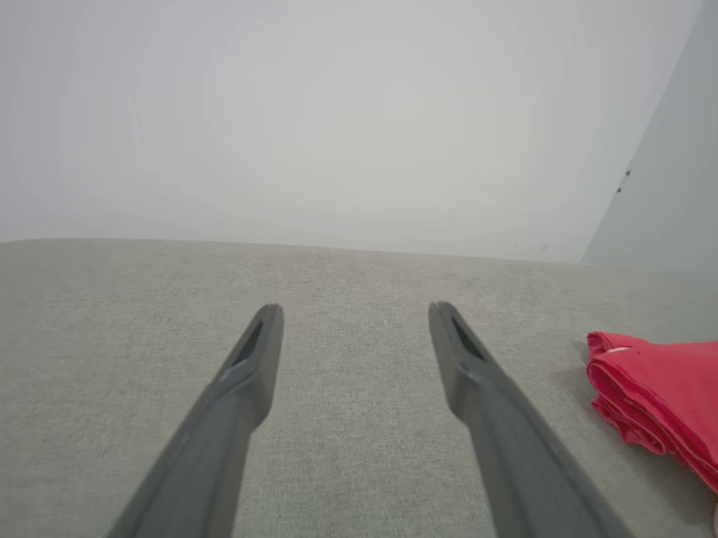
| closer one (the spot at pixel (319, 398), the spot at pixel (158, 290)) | The spot at pixel (319, 398) |
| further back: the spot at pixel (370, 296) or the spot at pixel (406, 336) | The spot at pixel (370, 296) |
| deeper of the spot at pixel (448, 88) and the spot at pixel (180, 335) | The spot at pixel (448, 88) |
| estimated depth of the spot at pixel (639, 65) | 60.9 cm |
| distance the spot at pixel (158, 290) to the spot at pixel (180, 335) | 7.7 cm |
